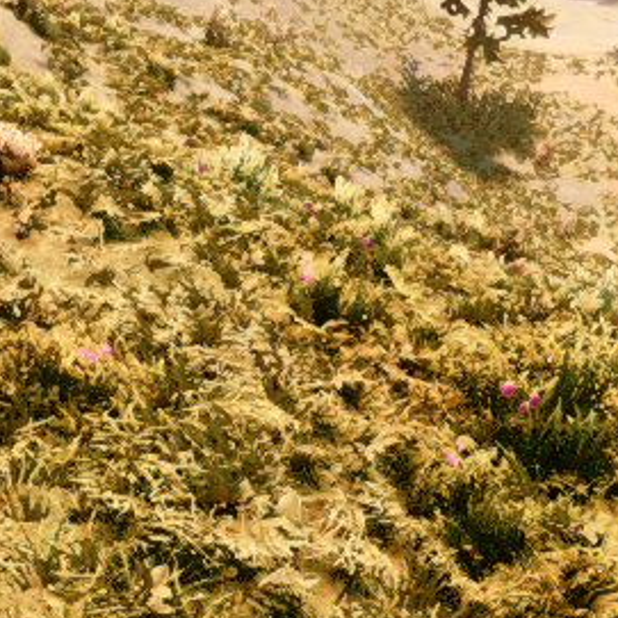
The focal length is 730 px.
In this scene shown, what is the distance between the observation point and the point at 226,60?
16.5 m

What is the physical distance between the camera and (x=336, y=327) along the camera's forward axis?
3472 mm

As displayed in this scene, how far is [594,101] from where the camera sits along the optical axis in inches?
1300

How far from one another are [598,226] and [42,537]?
86.8ft

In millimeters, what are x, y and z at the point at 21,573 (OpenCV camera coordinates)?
(-757, 692, 1766)

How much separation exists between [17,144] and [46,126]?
3.18ft

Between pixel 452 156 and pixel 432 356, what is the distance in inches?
954

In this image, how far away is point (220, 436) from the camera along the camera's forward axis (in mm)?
2387

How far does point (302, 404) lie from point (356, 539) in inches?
26.5

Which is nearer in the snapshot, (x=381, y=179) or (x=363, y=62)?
(x=381, y=179)

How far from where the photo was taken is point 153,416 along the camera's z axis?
239cm

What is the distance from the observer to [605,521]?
262cm

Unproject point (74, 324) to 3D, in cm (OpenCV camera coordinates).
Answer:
(-91, 7, 280)

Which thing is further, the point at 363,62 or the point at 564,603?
the point at 363,62

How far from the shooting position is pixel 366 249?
424 cm

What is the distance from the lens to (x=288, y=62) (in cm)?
1975

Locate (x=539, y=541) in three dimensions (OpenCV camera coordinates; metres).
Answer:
(0.83, 0.85, 2.61)

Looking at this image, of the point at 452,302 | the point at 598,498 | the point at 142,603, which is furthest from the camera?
the point at 452,302

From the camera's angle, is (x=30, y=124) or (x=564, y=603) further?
(x=30, y=124)

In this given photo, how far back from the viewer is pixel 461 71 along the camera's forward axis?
114ft

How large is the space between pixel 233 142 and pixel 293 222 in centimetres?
832

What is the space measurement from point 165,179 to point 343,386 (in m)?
2.10

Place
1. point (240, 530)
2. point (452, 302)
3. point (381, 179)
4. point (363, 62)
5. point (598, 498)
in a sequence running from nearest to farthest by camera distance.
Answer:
point (240, 530), point (598, 498), point (452, 302), point (381, 179), point (363, 62)
